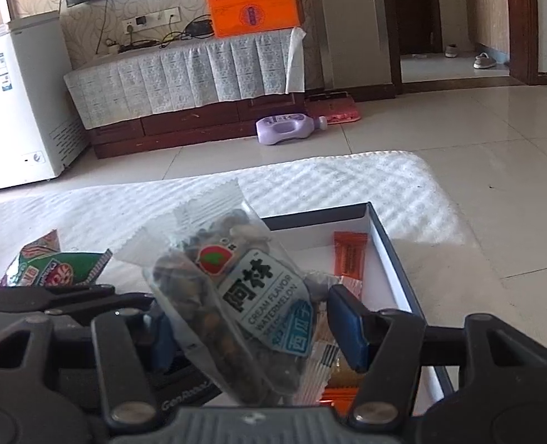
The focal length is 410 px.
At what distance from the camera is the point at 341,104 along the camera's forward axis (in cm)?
204.4

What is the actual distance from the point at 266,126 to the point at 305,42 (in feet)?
2.038

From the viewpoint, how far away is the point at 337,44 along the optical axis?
6.742 ft

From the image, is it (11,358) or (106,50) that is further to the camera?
(106,50)

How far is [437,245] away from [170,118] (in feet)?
5.813

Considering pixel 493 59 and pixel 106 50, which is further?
pixel 493 59

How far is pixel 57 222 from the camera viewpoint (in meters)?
0.545

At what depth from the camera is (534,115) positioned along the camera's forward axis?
1.721 metres

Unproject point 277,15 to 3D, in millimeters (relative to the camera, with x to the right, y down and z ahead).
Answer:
(26, -897, 1645)

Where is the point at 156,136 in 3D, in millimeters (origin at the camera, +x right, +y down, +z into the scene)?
(-587, -428, 1991)

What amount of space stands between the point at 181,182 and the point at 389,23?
1883 mm

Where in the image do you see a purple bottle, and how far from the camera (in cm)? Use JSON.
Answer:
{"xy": [289, 128], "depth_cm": 180.0}

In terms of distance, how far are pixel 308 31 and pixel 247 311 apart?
2184 millimetres

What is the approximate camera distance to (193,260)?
123mm

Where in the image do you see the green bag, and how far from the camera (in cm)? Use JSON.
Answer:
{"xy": [55, 266], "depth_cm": 34.7}

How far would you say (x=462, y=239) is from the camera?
373 millimetres

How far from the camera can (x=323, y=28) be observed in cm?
201.2

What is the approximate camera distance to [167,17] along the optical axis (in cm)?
202.1

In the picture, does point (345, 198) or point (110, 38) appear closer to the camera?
point (345, 198)
